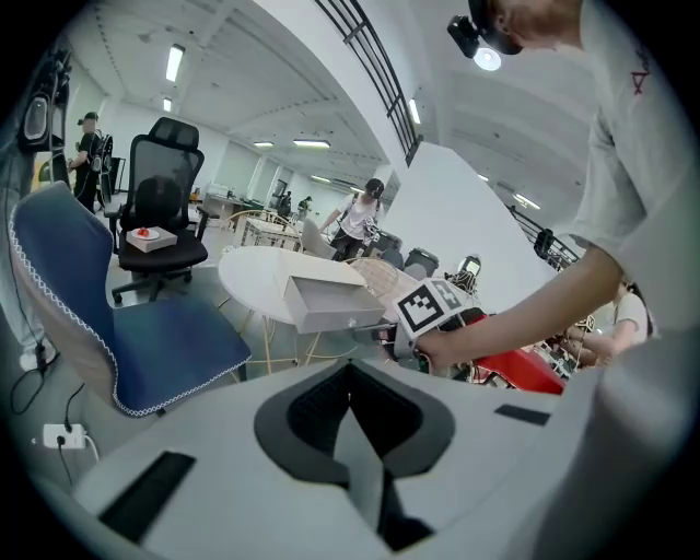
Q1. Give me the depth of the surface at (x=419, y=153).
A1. 3384 millimeters.

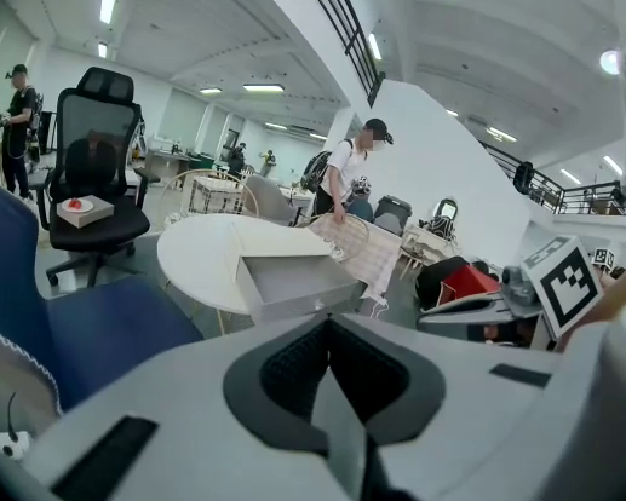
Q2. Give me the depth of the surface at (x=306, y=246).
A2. 477 millimeters.

